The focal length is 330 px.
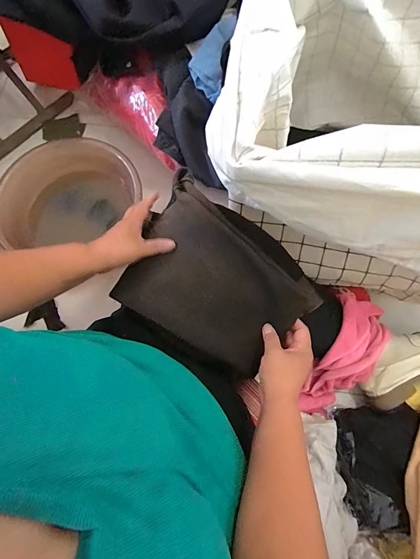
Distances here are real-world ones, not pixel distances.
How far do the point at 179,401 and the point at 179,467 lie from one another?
0.228 ft

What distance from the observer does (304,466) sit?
1.132 ft

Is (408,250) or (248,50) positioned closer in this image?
(248,50)

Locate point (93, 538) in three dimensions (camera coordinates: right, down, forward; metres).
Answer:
(-0.076, 0.169, 0.213)

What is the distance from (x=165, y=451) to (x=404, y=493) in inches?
18.20

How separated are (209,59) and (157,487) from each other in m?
0.699

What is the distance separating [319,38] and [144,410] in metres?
0.659

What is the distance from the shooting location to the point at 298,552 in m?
0.283

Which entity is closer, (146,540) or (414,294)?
(146,540)

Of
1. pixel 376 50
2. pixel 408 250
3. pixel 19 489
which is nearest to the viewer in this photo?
pixel 19 489

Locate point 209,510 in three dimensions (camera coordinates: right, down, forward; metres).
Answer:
(-0.001, 0.208, 0.294)

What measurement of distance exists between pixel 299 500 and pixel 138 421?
176 mm

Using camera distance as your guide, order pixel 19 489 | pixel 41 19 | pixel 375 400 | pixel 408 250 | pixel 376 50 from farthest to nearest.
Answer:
pixel 41 19
pixel 375 400
pixel 376 50
pixel 408 250
pixel 19 489

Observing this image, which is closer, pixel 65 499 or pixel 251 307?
pixel 65 499

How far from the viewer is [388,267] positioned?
1.920 ft

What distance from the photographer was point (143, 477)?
0.863 ft

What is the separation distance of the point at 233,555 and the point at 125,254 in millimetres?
374

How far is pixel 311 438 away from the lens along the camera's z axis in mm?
610

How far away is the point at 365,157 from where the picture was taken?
0.333 metres

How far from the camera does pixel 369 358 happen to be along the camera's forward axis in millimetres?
581

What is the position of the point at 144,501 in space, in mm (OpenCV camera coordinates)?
(-50, 170, 249)

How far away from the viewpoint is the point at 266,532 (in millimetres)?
304

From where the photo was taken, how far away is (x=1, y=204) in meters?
0.733
